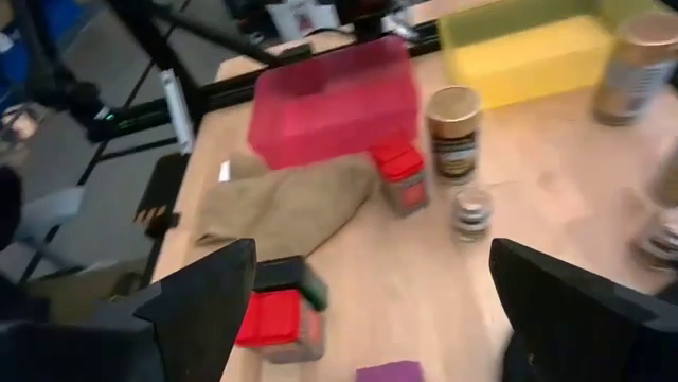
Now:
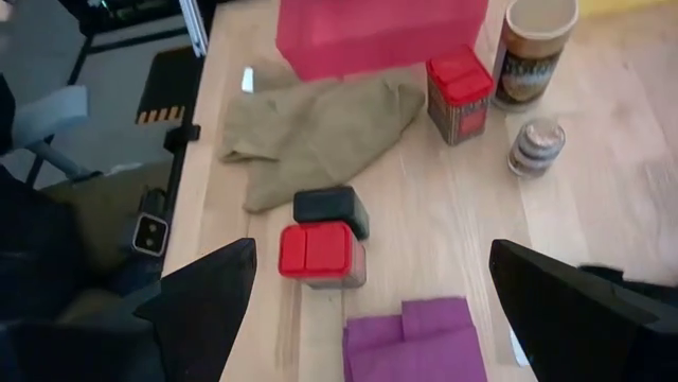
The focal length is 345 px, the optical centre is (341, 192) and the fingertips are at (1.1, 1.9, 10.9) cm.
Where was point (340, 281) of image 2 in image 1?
[298, 353]
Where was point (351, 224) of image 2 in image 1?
[303, 292]
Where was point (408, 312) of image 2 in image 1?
[362, 379]
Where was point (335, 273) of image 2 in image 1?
[285, 339]
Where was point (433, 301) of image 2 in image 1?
[387, 366]
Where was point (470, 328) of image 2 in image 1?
out of view
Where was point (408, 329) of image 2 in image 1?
out of view
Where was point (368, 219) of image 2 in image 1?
[326, 290]
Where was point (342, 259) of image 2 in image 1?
[291, 324]
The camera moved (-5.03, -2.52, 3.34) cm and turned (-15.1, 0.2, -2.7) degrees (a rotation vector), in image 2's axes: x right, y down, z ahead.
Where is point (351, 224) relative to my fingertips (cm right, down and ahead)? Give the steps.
Same point in image 1: (303, 292)
Lens distortion: small
Without the rotation = (303, 292) rotated by (15.1, -0.2, 2.7) degrees = (301, 197)
Disparity in x = 301 - 351 = -50 px
Pixels from centre = 301 - 341 = -40 px
Depth = (focal length * move right - pixels from centre * move ahead) / disparity = (345 * (-5.03) - (-40) * 3.34) / (-50) = (-1735.35 - (-133.6)) / (-50) = -1601.75 / (-50) = 32.0 cm
Right of the camera = (x - centre x) * depth / focal length = (351 - 341) * 32.0 / 345 = 0.9 cm
Down from the camera = (y - centre y) * depth / focal length = (224 - 192) * 32.0 / 345 = 3.0 cm
Offset = (right, down, depth) - fingertips = (0.9, 3.0, 32.0) - (1.1, 1.9, 10.9) = (-0.2, 1.1, 21.1) cm
Is that point where the fingertips would close? no
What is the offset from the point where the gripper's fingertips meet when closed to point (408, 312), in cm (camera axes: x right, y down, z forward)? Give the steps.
Same point in image 1: (362, 379)
Lens distortion: small
Without the rotation = (362, 379) rotated by (15.1, -0.2, 2.7) degrees = (353, 275)
Disparity in x = 353 - 408 = -55 px
Pixels from centre = 353 - 341 = 12 px
Depth = (focal length * move right - pixels from centre * move ahead) / disparity = (345 * (-5.03) - 12 * 3.34) / (-55) = (-1735.35 - 40.08) / (-55) = -1775.43 / (-55) = 32.3 cm
Right of the camera = (x - centre x) * depth / focal length = (408 - 341) * 32.3 / 345 = 6.3 cm
Down from the camera = (y - centre y) * depth / focal length = (312 - 192) * 32.3 / 345 = 11.2 cm
Offset = (right, down, depth) - fingertips = (6.3, 11.2, 32.3) - (1.1, 1.9, 10.9) = (5.2, 9.3, 21.4) cm
Is that point where the fingertips would close? no
